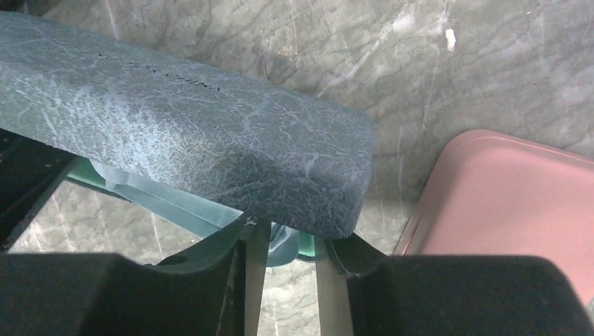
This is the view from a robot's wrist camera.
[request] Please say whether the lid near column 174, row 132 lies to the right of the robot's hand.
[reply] nope
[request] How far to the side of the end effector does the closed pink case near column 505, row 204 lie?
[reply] 80 mm to the right.
